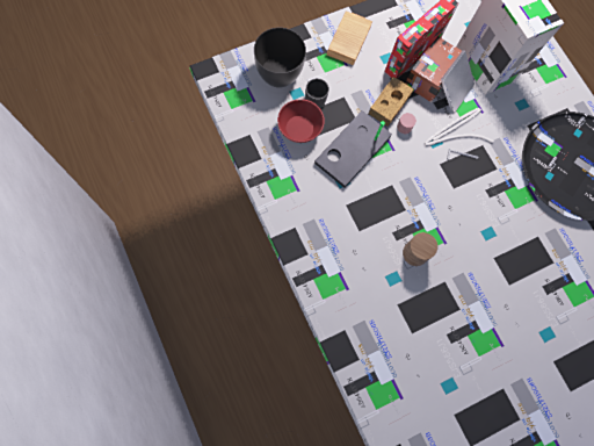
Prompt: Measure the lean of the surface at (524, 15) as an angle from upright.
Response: 90 degrees

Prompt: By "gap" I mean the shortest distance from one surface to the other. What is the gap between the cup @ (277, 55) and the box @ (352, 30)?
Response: 58 millimetres

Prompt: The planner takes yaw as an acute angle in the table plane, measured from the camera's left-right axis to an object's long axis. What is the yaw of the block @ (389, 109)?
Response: 55 degrees

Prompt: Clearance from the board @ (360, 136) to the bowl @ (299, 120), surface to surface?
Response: 26 millimetres

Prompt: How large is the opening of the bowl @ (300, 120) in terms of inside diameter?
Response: 77 millimetres

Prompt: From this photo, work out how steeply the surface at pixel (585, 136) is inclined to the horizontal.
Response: 0 degrees

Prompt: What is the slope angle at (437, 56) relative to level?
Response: 0 degrees

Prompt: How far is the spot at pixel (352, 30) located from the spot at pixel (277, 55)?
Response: 147 millimetres

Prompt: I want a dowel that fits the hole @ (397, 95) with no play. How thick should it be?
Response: 22 millimetres

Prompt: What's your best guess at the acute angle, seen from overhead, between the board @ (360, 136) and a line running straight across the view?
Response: 49 degrees

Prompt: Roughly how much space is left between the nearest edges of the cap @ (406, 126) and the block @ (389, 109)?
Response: 10 millimetres

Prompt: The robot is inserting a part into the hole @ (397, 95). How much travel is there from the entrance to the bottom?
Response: 17 millimetres

